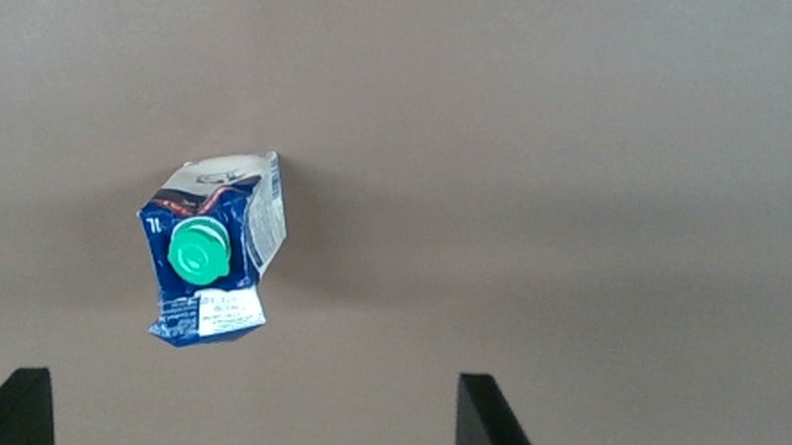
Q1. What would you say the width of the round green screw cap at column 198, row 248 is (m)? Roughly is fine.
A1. 0.03 meters

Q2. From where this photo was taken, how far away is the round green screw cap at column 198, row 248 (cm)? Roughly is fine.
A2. 37 centimeters

